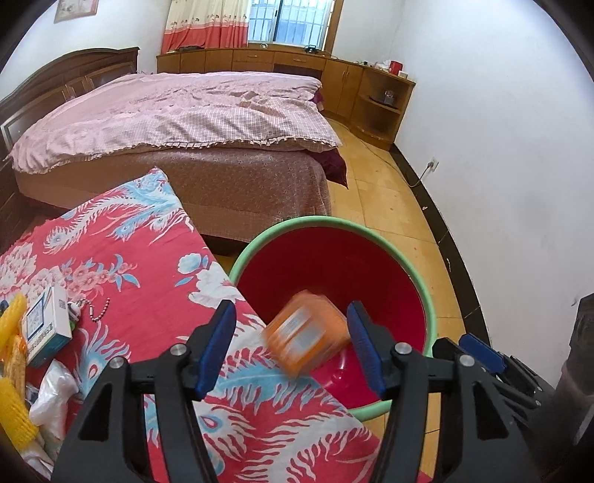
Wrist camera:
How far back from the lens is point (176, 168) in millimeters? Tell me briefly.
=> Measured from the camera, point (176, 168) is 576 millimeters away.
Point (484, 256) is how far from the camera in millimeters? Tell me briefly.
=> The range from the camera to point (484, 256) is 800 millimeters.
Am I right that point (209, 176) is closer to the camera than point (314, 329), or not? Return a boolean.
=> False
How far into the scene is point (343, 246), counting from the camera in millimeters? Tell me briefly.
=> Point (343, 246) appears at a camera distance of 312 millimeters.
